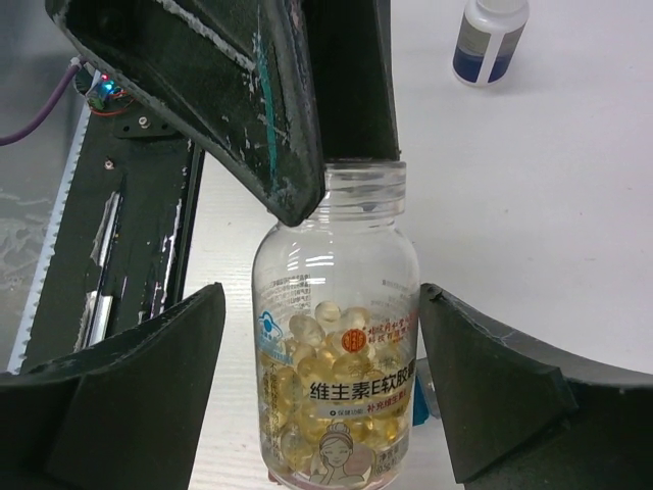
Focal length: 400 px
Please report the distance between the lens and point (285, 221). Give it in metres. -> 0.094 m
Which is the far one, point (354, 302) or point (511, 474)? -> Point (354, 302)
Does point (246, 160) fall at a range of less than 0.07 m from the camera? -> Nope
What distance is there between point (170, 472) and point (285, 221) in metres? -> 0.068 m
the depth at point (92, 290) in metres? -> 0.336 m
